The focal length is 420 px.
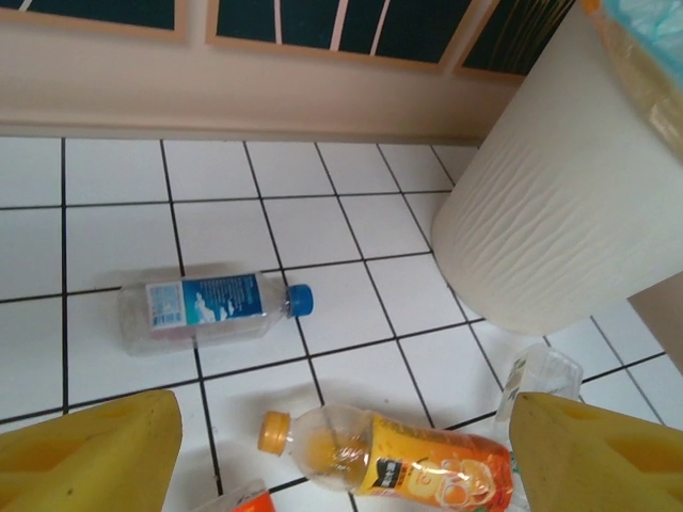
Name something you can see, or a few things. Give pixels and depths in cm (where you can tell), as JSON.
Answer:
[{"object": "blue label", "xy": [208, 300], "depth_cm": 34.5}, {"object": "clear plastic bottle", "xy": [138, 321]}]

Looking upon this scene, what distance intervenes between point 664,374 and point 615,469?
62.6cm

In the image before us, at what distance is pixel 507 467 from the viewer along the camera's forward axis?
1.107 feet

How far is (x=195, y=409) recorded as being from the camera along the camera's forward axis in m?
0.346

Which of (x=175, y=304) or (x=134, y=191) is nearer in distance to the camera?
(x=175, y=304)

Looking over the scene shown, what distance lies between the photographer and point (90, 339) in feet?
1.150

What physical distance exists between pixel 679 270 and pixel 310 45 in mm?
449

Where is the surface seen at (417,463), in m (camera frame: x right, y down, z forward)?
(0.059, 0.156, 0.318)

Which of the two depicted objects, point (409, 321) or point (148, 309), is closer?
point (148, 309)

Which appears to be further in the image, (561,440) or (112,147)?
(112,147)

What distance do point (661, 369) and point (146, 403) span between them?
66.3 centimetres

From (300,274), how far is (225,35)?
27.8cm

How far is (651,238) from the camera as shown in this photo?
0.324m

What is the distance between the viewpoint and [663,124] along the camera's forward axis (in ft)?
0.907

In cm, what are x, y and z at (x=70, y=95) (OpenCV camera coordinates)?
(-29.6, -18.0, 46.0)

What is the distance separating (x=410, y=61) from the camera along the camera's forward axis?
22.66 inches

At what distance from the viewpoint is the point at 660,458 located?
6.9 cm

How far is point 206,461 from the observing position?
327 mm
